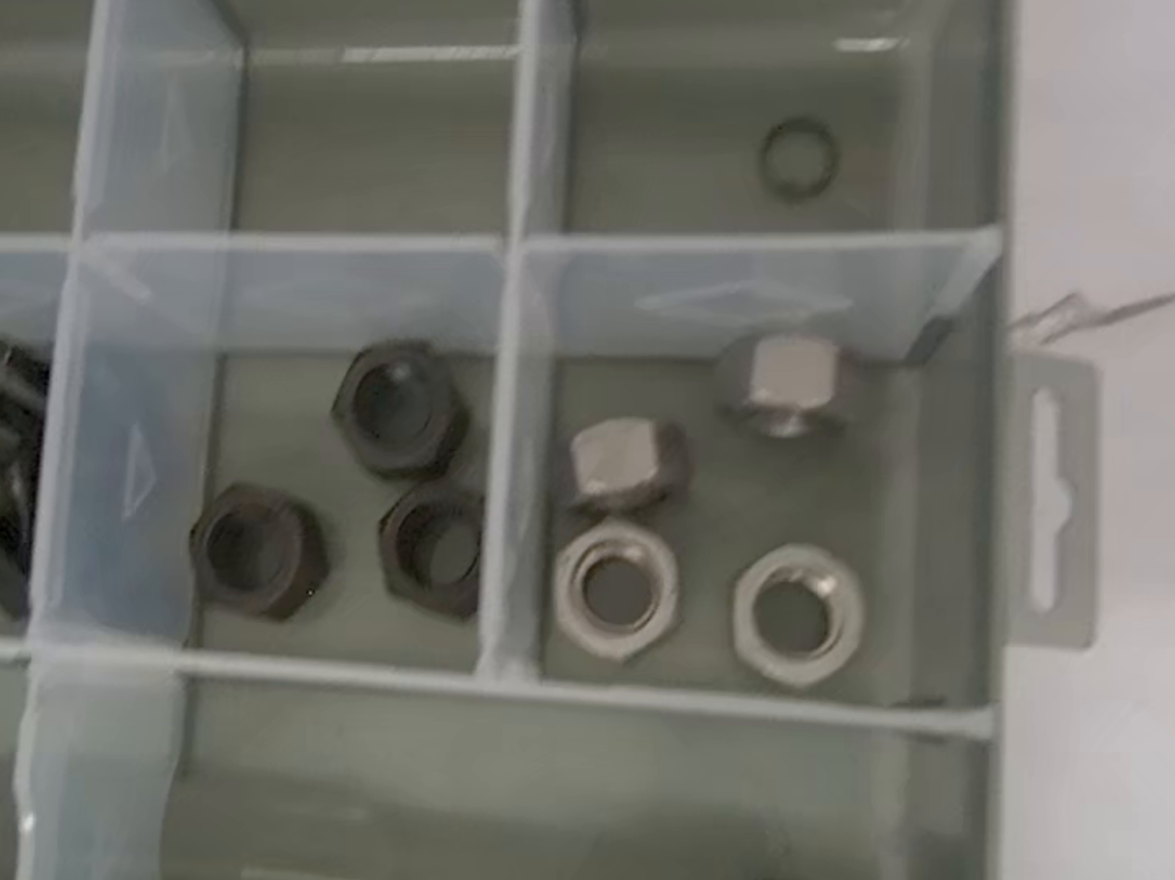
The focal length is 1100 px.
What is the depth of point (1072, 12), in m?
0.219
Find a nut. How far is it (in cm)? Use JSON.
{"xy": [779, 371], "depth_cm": 19.4}
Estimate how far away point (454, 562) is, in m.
0.219
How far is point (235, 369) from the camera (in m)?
0.235
